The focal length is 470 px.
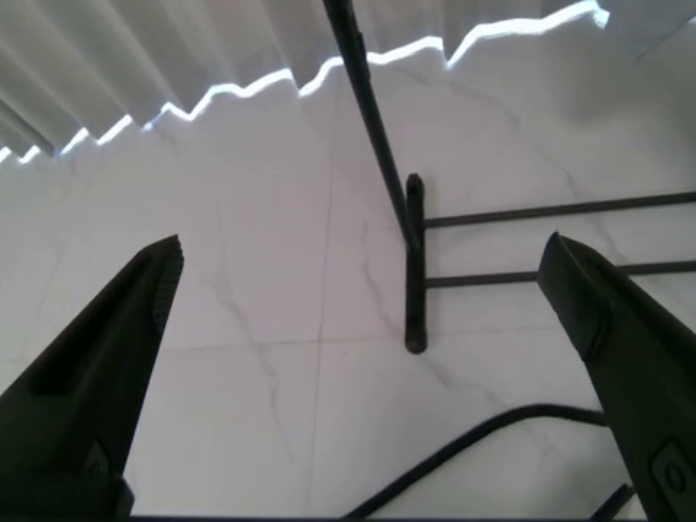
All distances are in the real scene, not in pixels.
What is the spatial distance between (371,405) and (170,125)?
1.070 meters

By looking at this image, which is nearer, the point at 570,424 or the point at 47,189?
the point at 570,424

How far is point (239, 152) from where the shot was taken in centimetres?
129.0

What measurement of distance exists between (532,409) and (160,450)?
0.697m

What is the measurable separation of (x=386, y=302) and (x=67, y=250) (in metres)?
0.934

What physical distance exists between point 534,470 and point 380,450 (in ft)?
0.800

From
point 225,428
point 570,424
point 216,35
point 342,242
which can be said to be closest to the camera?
point 570,424

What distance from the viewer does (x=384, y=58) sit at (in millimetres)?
1327

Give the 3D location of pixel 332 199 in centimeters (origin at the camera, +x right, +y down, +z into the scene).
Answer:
(-3.7, -14.5, 112.5)

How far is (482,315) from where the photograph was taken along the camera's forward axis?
2.926 ft

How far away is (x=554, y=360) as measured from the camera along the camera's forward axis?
32.32 inches

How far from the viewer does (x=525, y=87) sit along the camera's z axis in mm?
1150

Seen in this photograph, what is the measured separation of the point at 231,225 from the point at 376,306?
1.460 ft

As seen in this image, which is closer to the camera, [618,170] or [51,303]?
[618,170]

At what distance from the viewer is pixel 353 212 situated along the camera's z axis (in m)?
1.092

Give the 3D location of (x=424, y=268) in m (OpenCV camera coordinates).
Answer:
(0.149, 0.017, 0.944)

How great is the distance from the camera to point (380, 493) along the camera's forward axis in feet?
2.537

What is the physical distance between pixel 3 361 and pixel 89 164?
2.100 feet

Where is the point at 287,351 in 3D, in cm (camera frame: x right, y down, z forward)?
(-12.2, 18.5, 95.4)

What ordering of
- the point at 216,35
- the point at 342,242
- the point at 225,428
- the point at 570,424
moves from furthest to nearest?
the point at 216,35
the point at 342,242
the point at 225,428
the point at 570,424

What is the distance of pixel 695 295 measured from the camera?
2.684 ft

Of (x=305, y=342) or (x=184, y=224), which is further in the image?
(x=184, y=224)

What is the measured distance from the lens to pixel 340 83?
1323 millimetres
